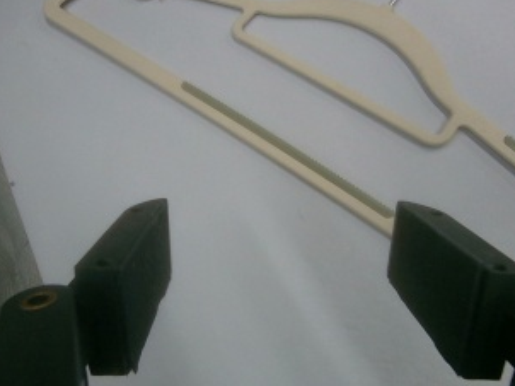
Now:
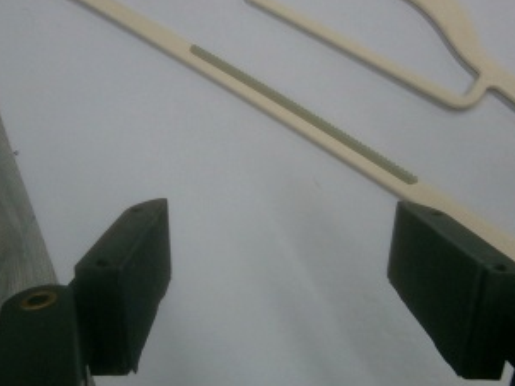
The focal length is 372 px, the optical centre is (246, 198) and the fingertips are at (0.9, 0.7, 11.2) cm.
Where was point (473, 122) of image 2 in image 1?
[445, 158]
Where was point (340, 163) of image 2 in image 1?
[320, 193]
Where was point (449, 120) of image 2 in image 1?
[424, 156]
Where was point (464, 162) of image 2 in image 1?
[438, 197]
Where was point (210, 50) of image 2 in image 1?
[200, 87]
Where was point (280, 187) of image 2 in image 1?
[264, 213]
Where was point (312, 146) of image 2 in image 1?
[294, 177]
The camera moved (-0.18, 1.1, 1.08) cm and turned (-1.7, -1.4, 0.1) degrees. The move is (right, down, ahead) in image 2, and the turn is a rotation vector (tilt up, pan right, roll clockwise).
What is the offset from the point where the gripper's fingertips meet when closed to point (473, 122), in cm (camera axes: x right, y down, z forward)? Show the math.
Match in image 1: (445, 158)
Lens distortion: small
With the camera's turn undone = (445, 158) rotated by (1.7, 1.4, -0.1) degrees = (458, 146)
Parallax in y = 146 - 122 = 24 px
Pixels from centre = 146 - 198 = -52 px
Depth = (focal length * move down - pixels from centre * move ahead) / parallax = (372 * 1.1 - (-52) * 1.08) / 24 = (409.2 - (-56.16)) / 24 = 465.36 / 24 = 19.4 cm
Right of the camera = (x - centre x) * depth / focal length = (473 - 246) * 19.4 / 372 = 11.8 cm
Down from the camera = (y - centre y) * depth / focal length = (122 - 198) * 19.4 / 372 = -4.0 cm
From the fingertips = (right, down, depth) - fingertips = (11.8, -4.0, 19.4) - (0.9, 0.7, 11.2) = (10.9, -4.7, 8.2) cm
Between the fingers? no
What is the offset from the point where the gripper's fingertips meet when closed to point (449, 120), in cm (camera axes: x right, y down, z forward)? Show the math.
Match in image 1: (424, 156)
Lens distortion: small
With the camera's turn undone = (424, 156) rotated by (1.7, 1.4, -0.1) degrees = (436, 144)
Parallax in y = 144 - 120 = 24 px
Pixels from centre = 144 - 198 = -54 px
Depth = (focal length * move down - pixels from centre * move ahead) / parallax = (372 * 1.1 - (-54) * 1.08) / 24 = (409.2 - (-58.32)) / 24 = 467.52 / 24 = 19.5 cm
Right of the camera = (x - centre x) * depth / focal length = (449 - 246) * 19.5 / 372 = 10.6 cm
Down from the camera = (y - centre y) * depth / focal length = (120 - 198) * 19.5 / 372 = -4.1 cm
From the fingertips = (right, down, depth) - fingertips = (10.6, -4.1, 19.5) - (0.9, 0.7, 11.2) = (9.7, -4.8, 8.3) cm
Between the fingers? no
